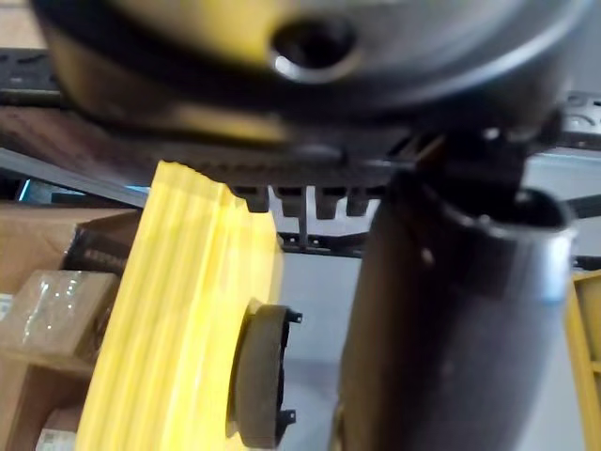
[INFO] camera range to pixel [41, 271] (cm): 33.5
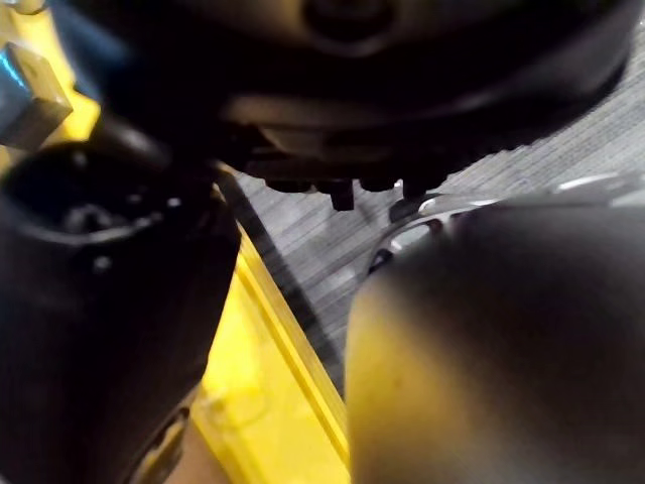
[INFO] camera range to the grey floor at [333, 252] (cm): 70.8
